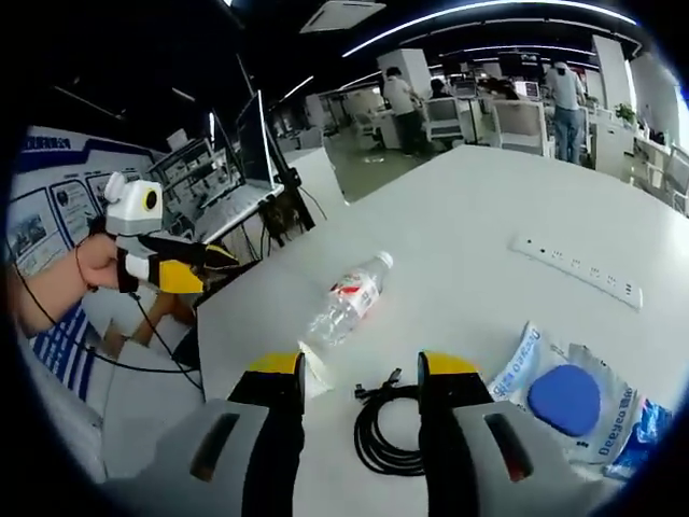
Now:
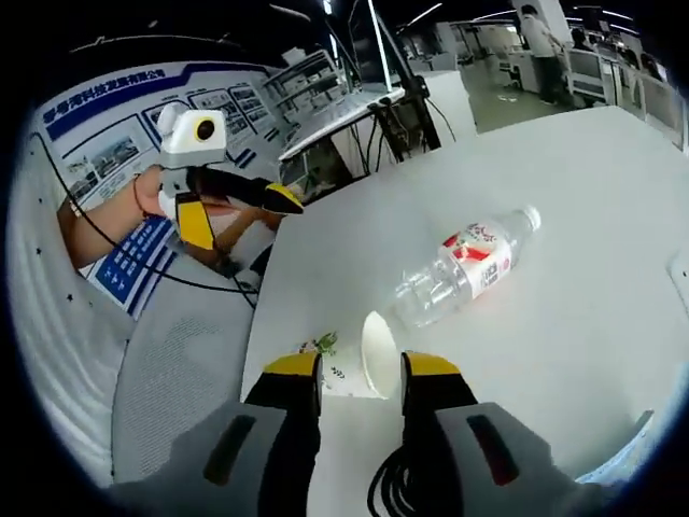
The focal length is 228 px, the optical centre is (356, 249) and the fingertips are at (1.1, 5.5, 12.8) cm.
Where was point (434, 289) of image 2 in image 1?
[331, 316]
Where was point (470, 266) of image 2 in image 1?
[351, 297]
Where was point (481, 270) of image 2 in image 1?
[359, 299]
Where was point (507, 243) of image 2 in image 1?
[370, 279]
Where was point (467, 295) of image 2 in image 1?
[356, 318]
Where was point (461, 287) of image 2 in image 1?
[349, 312]
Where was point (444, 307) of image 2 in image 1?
[342, 327]
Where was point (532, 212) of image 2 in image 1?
[385, 256]
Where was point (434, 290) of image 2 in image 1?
[333, 318]
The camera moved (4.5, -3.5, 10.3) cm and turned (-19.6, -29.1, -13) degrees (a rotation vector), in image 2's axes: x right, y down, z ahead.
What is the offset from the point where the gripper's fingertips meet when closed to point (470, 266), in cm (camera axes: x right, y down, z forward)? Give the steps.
Match in image 1: (351, 297)
Lens distortion: small
Corrected for the turn = (351, 297) rotated by (19.6, 29.1, 13) degrees = (473, 230)
Disparity in y = 230 − 266 = -36 px
Pixels from centre = 230 − 249 = -19 px
Depth = (focal length × move down − pixels from centre × move ahead) / disparity = (228 × (-3.5) − (-19) × 10.3) / (-36) = (-798 − (-195.7)) / (-36) = -602.3 / (-36) = 16.7 cm
Right of the camera ≈ 9.2 cm
Down from the camera ≈ 1.3 cm
From the fingertips = (right, down, depth) − fingertips = (9.2, 1.3, 16.7) − (1.1, 5.5, 12.8) = (8.1, -4.2, 3.9) cm
Is that point where the fingertips would close? no
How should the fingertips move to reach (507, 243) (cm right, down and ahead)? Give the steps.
Match in image 1: (370, 279)
Lens distortion: large, but it mostly cancels out here
Corrected for the turn = (370, 279) rotated by (19.6, 29.1, 13) degrees = (504, 215)
Disparity in y = 215 − 243 = -28 px
Pixels from centre = 215 − 249 = -34 px
Depth = (focal length × move down − pixels from centre × move ahead) / disparity = (228 × (-3.5) − (-34) × 10.3) / (-28) = (-798 − (-350.2)) / (-28) = -447.8 / (-28) = 16.0 cm
Right of the camera ≈ 12.6 cm
Down from the camera ≈ -0.5 cm
From the fingertips = (right, down, depth) − fingertips = (12.6, -0.5, 16.0) − (1.1, 5.5, 12.8) = (11.5, -6.0, 3.2) cm
Is that point where the fingertips would close? no
